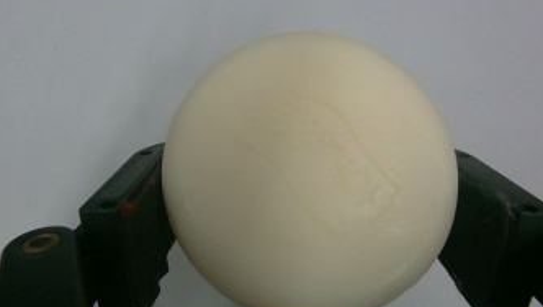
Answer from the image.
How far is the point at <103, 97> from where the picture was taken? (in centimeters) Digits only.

17.5

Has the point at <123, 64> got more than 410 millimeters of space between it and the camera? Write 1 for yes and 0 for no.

0

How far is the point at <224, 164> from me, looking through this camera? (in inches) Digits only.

2.7

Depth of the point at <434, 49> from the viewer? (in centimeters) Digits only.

17.5

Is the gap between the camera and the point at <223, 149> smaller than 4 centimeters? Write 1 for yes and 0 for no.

0

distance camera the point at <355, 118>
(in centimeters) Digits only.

6.8

